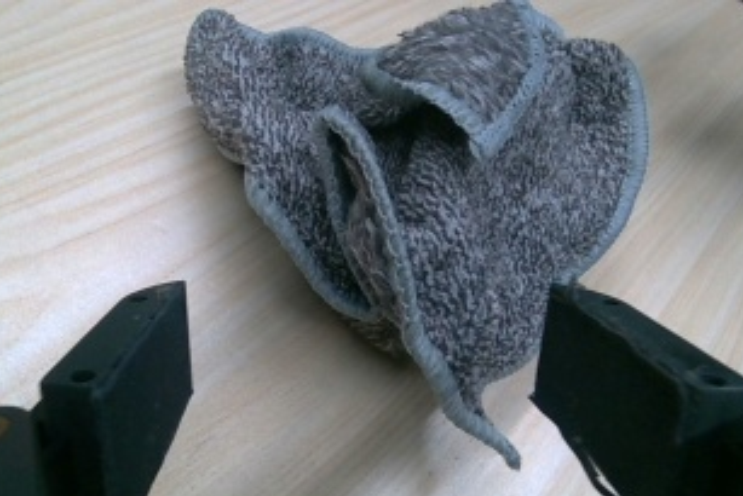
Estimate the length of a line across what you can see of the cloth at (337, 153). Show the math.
Actual size ≈ 13.8 cm
Endpoints: (188, 87), (591, 265)
Size in the image = √((591 - 188)² + (265 - 87)²) = 441 px
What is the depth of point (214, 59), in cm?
17.1
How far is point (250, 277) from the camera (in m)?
0.17
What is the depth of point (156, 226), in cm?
16.6
